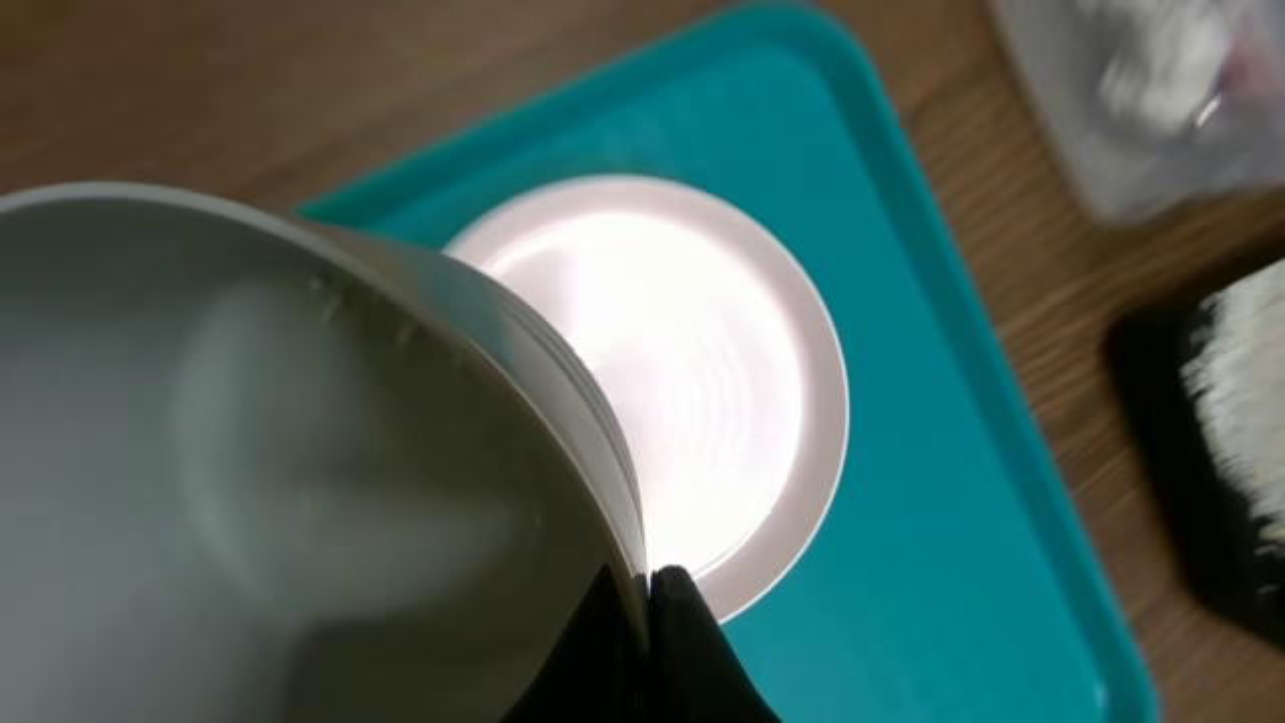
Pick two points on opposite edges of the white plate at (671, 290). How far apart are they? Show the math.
Real size ≈ 18.0 cm
Edges: (574, 181), (807, 544)
Size in the image = √((807 - 574)² + (544 - 181)²) = 431 px
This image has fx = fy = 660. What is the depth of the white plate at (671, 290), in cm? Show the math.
Depth = focal length × real size / size in the image = 660 × 18.0 / 431 = 27.6 cm
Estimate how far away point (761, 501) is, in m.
0.283
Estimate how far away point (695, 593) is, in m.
0.083
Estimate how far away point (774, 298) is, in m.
0.280
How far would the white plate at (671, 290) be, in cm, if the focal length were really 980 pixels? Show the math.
Depth = focal length × real size / size in the image = 980 × 18.0 / 431 = 40.9 cm
